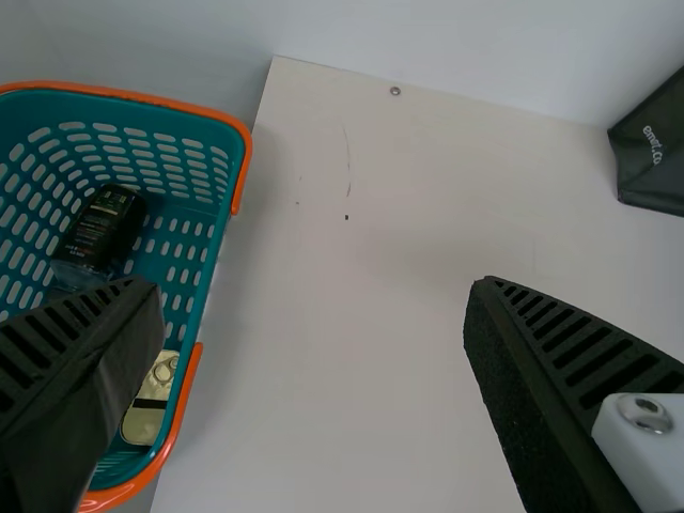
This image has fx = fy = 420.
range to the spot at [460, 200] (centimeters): 51.1
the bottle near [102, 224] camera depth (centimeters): 50.8
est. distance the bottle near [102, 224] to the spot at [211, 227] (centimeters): 14.0
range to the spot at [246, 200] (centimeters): 46.8
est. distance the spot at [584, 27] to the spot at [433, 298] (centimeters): 35.9
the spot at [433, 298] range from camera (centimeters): 45.4
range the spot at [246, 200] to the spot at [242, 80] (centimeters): 23.9
